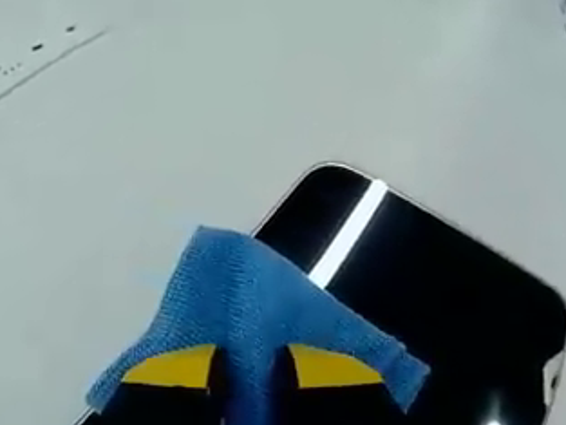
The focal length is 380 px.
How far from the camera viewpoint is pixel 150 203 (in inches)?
6.78

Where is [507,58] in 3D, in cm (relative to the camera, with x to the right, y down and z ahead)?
(21.4, -13.6, 29.2)

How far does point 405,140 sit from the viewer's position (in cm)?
21.2

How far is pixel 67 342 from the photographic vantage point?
13.1cm

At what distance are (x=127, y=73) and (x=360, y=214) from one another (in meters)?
0.17

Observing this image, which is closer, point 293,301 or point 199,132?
point 293,301

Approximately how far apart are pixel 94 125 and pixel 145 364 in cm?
15.6

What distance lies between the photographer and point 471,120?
0.23 m

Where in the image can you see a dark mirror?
(436, 315)

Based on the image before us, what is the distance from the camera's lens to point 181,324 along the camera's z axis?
0.12m

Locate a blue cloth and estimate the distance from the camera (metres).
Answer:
(255, 315), 0.123 metres

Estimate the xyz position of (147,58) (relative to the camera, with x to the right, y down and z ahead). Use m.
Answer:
(-0.092, -0.105, 0.237)

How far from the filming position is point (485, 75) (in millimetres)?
267

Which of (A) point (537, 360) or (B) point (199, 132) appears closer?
(A) point (537, 360)

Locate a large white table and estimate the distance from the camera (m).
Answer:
(183, 80), 0.225 m

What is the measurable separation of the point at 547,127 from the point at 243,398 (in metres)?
0.28

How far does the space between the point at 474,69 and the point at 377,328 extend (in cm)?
23.5

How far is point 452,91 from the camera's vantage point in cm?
24.7

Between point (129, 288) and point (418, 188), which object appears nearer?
point (129, 288)

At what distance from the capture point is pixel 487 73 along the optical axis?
0.27 m
